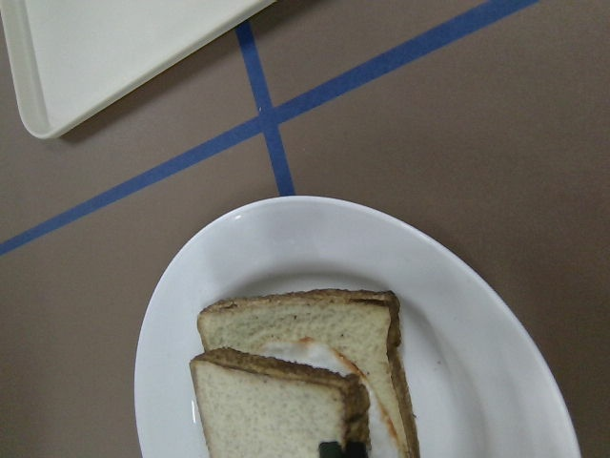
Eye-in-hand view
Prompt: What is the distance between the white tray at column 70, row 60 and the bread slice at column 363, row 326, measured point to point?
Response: roughly 30.1 centimeters

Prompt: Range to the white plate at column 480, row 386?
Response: roughly 18.2 centimeters

